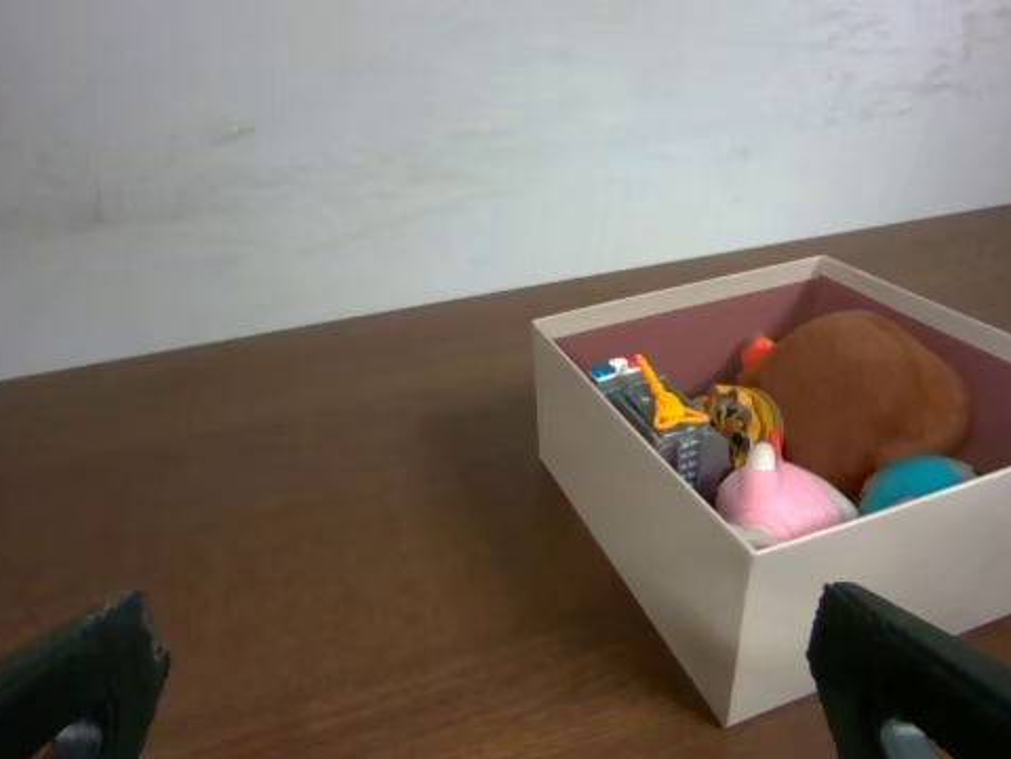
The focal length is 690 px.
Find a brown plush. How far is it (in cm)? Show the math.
Pixel: (866, 393)
Edge pixels: (813, 321), (898, 456)
Size in the image = √((898 - 813)² + (456 - 321)²) = 160 px
Physical size ≈ 7.9 cm
Distance = focal length · physical size / size in the image = 690 · 7.9 / 160 = 34.1 cm
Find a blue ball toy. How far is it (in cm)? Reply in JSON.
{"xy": [919, 475], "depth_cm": 28.8}
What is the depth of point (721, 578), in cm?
23.2
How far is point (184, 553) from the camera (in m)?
0.371
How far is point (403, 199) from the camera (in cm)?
59.2
